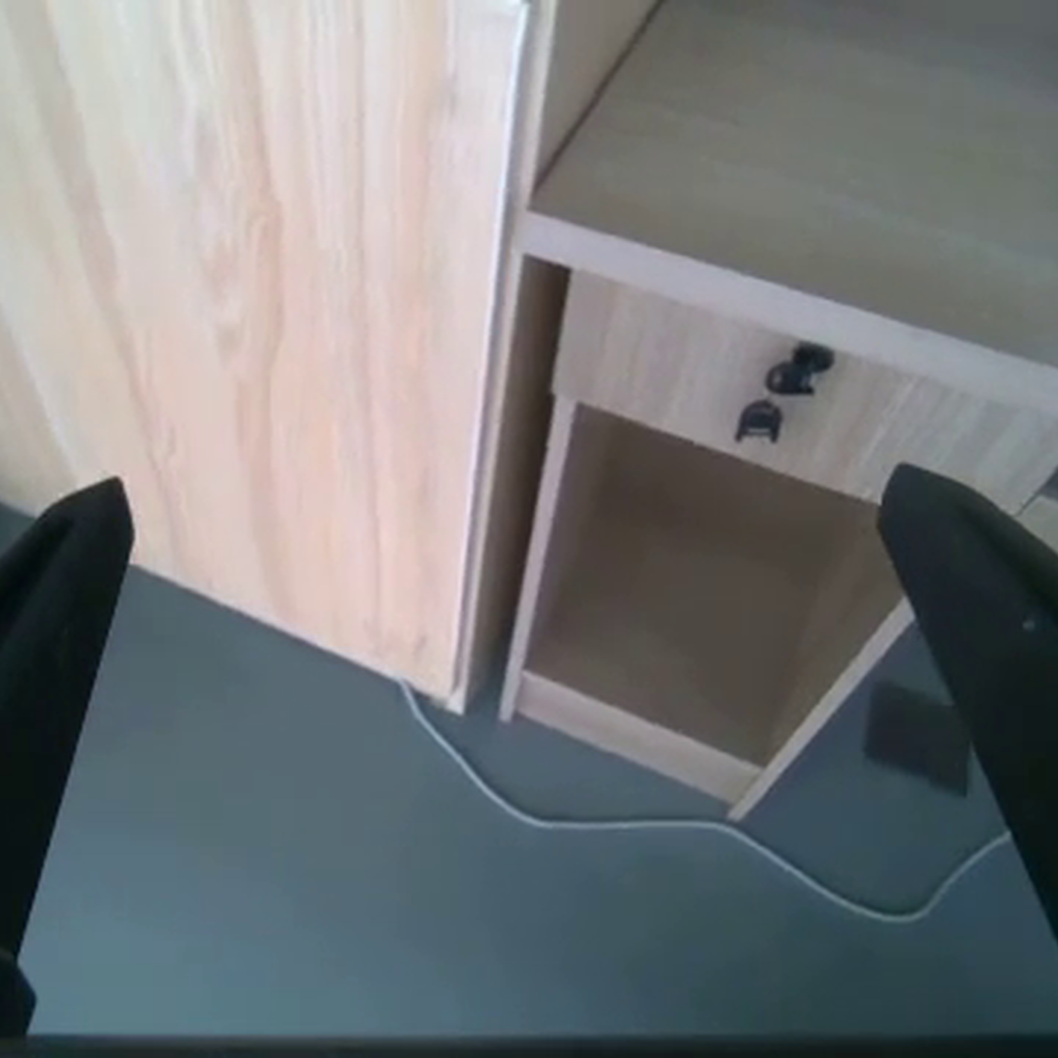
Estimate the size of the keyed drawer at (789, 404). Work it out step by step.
Real size ≈ 28.5 cm
Edges: (562, 333), (1039, 484)
Size in pixels = sqrt((1039 - 562)^2 + (484 - 333)^2) = 500 px
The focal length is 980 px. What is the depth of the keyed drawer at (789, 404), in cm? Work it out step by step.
Distance = focal length * real size / size in pixels = 980 * 28.5 / 500 = 55.9 cm
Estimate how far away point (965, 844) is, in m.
1.03
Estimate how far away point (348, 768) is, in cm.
105.8
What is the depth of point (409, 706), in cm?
110.3
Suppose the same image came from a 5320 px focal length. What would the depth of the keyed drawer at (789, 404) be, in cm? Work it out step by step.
Distance = focal length * real size / size in pixels = 5320 * 28.5 / 500 = 303.2 cm
